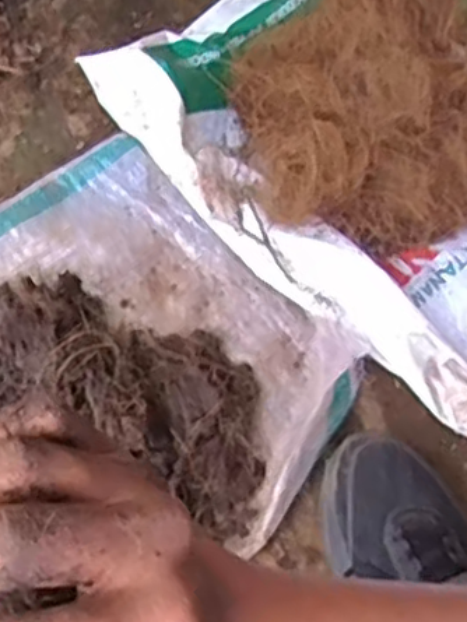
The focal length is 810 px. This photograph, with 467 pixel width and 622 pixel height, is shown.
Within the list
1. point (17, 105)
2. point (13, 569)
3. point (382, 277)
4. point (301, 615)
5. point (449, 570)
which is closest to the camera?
point (13, 569)

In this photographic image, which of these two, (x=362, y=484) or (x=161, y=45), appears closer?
(x=362, y=484)

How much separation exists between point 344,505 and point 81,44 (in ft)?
1.551

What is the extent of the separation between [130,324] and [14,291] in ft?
0.310

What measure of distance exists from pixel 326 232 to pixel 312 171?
60 millimetres

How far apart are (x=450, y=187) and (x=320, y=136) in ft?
0.385

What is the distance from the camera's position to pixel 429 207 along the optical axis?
64.9cm

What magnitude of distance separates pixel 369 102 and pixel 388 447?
0.859 ft

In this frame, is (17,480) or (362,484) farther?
(362,484)

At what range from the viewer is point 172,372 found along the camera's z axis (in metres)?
0.608

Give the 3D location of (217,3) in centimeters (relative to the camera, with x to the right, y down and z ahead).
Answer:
(-1.5, -30.8, 78.4)

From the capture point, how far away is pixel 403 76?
2.110 feet

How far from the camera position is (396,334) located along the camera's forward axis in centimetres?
64.3

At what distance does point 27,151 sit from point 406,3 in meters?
0.349

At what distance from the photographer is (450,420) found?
0.634 meters

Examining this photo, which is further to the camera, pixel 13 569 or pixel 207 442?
pixel 207 442

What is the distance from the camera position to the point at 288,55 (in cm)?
68.9

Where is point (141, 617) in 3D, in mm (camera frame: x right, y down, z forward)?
(-23, 76, 212)

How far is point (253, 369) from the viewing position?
64.9cm

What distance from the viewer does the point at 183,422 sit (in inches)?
23.12

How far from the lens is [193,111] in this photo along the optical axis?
2.333 feet

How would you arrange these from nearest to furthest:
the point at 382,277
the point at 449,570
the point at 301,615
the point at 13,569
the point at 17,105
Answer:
the point at 13,569 < the point at 301,615 < the point at 449,570 < the point at 382,277 < the point at 17,105

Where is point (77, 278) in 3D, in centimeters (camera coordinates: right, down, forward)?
(-12.5, -2.6, 64.6)
